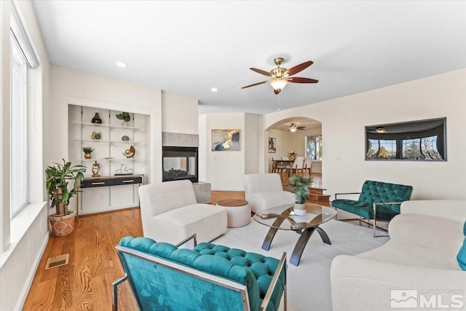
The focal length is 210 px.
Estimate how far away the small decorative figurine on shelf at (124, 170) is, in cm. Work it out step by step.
Endpoints: (115, 170), (133, 170)
Actual span ≈ 40.3 cm
Apparent span = 133 - 115 = 18 px
Distance from the camera = focal length · actual span / apparent span = 210 · 40.3 / 18 = 470.2 cm
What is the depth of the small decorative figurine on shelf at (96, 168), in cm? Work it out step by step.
Endpoints: (96, 160), (95, 177)
Actual span ≈ 34.2 cm
Apparent span = √((96 - 95)² + (177 - 160)²) = 17 px
Distance from the camera = focal length · actual span / apparent span = 210 · 34.2 / 17 = 422.5 cm
